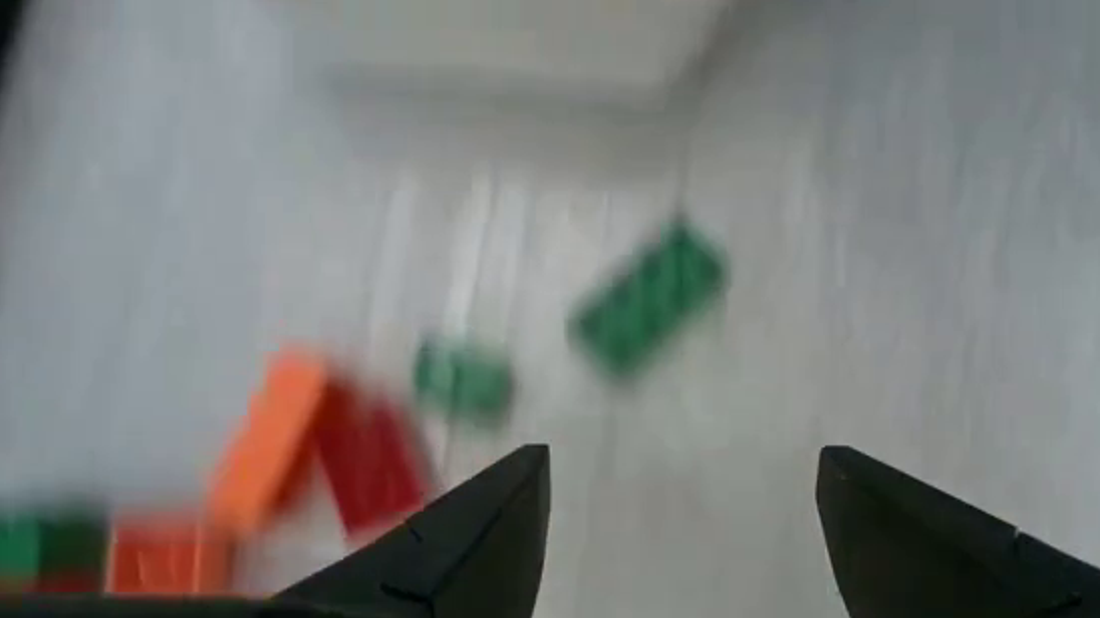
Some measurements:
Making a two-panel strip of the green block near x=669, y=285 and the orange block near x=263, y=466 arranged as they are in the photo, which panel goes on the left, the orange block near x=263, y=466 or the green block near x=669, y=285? The orange block
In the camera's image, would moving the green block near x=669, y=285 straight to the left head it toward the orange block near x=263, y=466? Yes
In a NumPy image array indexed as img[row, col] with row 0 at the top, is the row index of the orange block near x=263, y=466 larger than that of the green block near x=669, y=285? Yes
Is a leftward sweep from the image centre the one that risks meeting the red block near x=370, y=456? Yes
